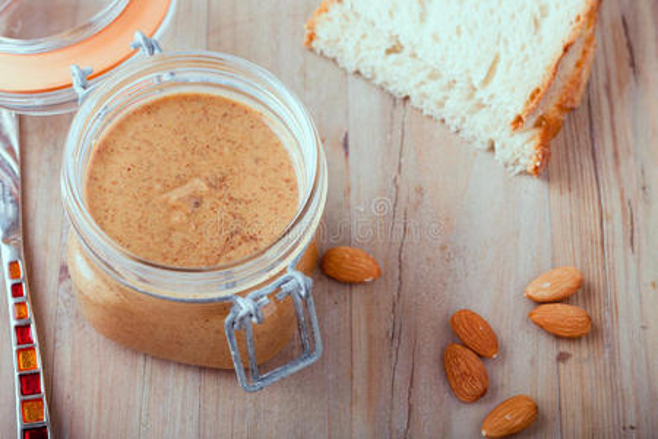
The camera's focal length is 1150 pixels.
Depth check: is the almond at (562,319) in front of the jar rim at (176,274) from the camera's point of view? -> no
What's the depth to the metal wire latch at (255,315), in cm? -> Approximately 35.8 centimetres.
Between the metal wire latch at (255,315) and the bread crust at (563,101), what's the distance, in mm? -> Roughly 177 millimetres in a straight line.
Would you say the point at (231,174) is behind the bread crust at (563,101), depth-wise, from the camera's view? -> no
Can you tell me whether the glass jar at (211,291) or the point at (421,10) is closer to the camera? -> It looks like the glass jar at (211,291) is nearer.
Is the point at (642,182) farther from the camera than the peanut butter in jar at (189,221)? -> yes
